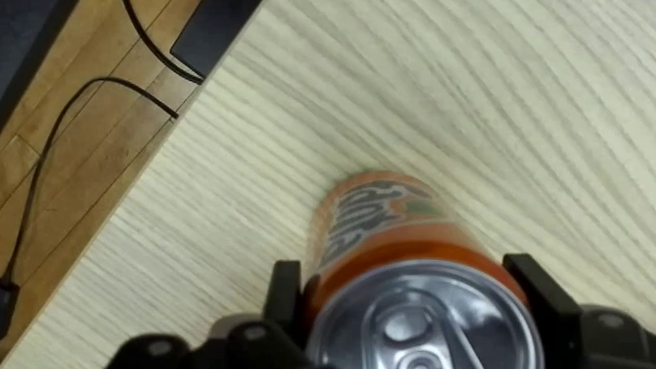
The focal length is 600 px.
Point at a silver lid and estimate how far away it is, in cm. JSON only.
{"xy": [422, 328], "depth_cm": 13.9}
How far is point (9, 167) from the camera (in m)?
1.027
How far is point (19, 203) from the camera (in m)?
1.043
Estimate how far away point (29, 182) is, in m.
1.031
